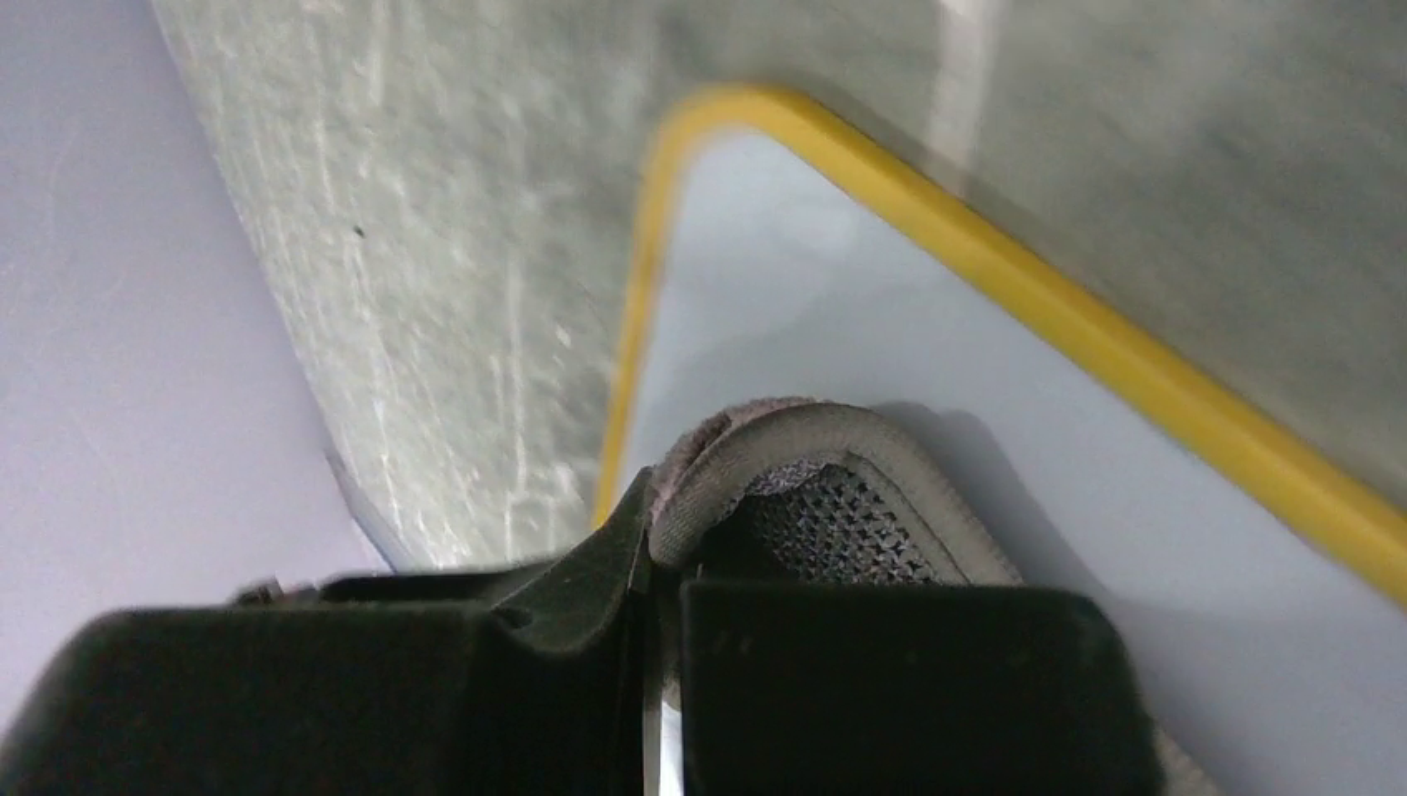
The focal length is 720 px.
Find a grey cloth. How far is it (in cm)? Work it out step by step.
Pixel: (803, 468)
Edges: (652, 480), (961, 499)
Span in the image = sqrt((961 - 652)^2 + (499 - 480)^2) = 310 px
Physical span ≈ 4.6 cm
Depth = focal length * physical span / span in the image = 720 * 4.6 / 310 = 10.7 cm
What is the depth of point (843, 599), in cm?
3.4
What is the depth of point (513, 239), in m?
0.184
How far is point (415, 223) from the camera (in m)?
0.232
